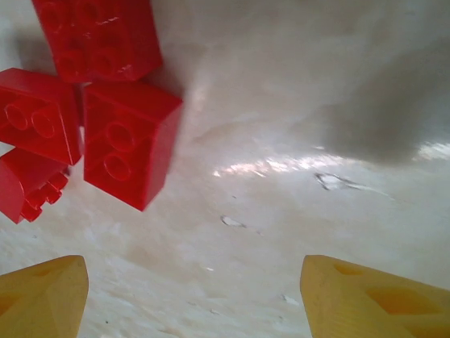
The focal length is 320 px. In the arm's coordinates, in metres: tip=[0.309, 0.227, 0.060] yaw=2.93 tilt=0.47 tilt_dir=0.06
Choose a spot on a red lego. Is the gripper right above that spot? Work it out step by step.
Red lego: pixel (97, 24)
Going straight down, the gripper lands at: (247, 175)
Offset right in the image: about -0.047 m
Offset up in the image: about 0.061 m
Image right, in the arm's axes = (cos(yaw), sin(yaw)) = (cos(2.93), sin(2.93)) = (-0.978, 0.210)
Image up, in the arm's axes = (-sin(yaw), cos(yaw)) = (-0.210, -0.978)
Move = offset right * image right + offset up * image up = -0.047 * (-0.978, 0.210) + 0.061 * (-0.210, -0.978) = (0.033, -0.070) m
Target = tip + move = (0.309, 0.227) + (0.033, -0.070) = (0.342, 0.157) m
Length of the move = sqrt(0.033^2 + (-0.070)^2) = 0.077 m
Lined up (within 0.02 m)? 0.077 >= 0.02, so no
